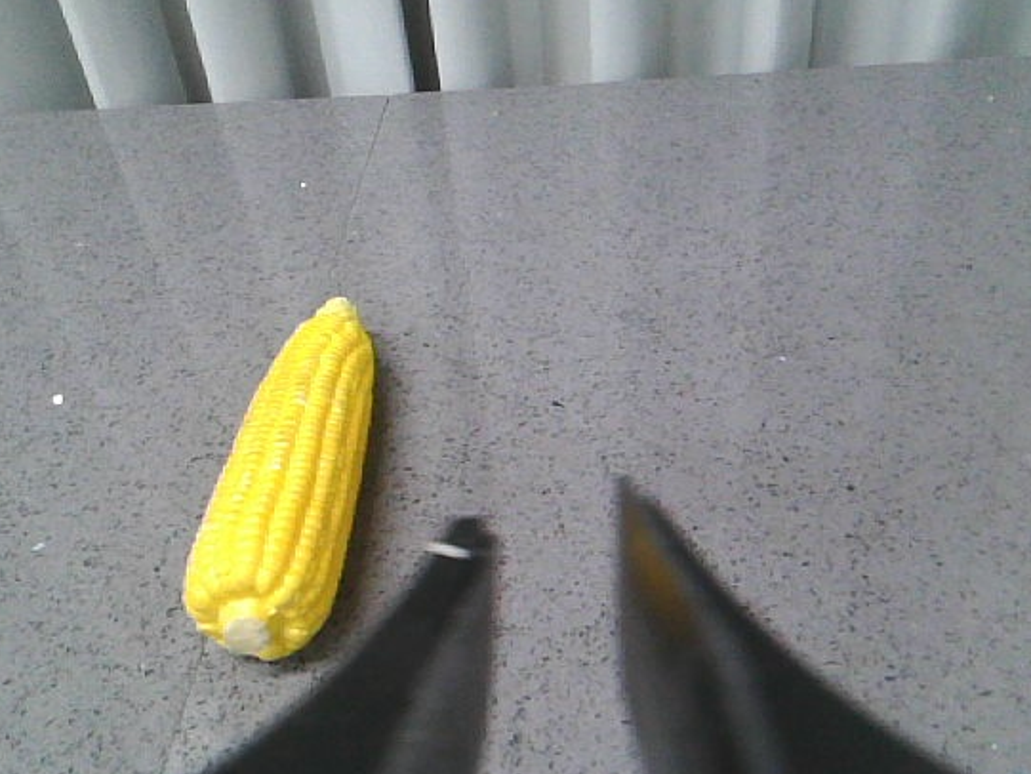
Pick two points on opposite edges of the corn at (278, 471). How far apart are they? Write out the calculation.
True span ≈ 4.6 cm
Opposite edges: (232, 455), (355, 500)
Apparent span = √((355 − 232)² + (500 − 455)²) = 131 px
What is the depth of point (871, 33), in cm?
69.4
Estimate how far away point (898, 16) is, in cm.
68.3
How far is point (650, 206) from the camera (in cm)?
54.9
